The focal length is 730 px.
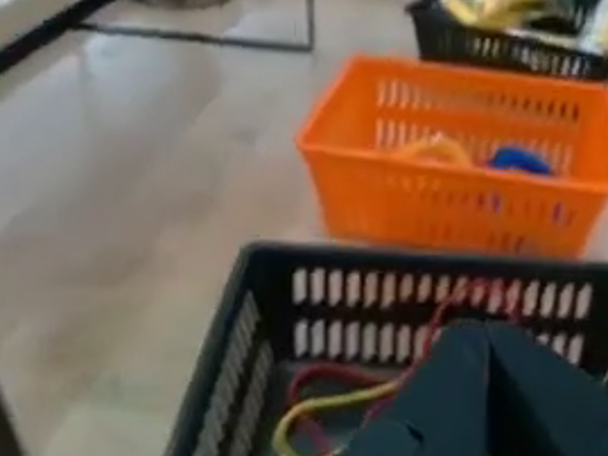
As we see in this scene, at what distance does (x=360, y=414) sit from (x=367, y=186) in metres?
0.115

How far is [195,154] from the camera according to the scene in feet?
1.539

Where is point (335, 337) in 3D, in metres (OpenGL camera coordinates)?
(0.014, -0.045, -0.307)

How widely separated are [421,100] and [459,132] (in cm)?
3.0

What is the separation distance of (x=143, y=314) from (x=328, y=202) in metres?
0.103

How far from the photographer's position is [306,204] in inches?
16.51

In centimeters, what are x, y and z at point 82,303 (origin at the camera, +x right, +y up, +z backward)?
(-10.1, -3.5, -35.9)

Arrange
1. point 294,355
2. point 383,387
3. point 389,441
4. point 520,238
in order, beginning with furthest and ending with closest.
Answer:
point 520,238 > point 294,355 > point 383,387 > point 389,441

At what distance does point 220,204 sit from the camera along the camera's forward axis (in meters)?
0.422

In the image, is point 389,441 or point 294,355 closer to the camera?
point 389,441

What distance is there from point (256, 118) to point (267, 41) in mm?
135

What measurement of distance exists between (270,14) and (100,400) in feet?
1.494

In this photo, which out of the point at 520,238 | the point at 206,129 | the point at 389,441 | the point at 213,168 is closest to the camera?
the point at 389,441

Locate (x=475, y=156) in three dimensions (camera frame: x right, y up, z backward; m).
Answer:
(0.106, 0.044, -0.438)

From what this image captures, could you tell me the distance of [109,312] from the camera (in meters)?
0.353

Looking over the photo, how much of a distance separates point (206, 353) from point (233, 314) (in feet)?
0.074

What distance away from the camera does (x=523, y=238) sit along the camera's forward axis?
0.348m

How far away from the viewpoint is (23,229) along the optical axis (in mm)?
411

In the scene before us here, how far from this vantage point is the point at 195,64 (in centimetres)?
58.6

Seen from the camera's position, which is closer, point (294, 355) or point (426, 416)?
point (426, 416)

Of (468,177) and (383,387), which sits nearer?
(383,387)

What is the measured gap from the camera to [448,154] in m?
0.401

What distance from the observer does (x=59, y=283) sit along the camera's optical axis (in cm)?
37.2
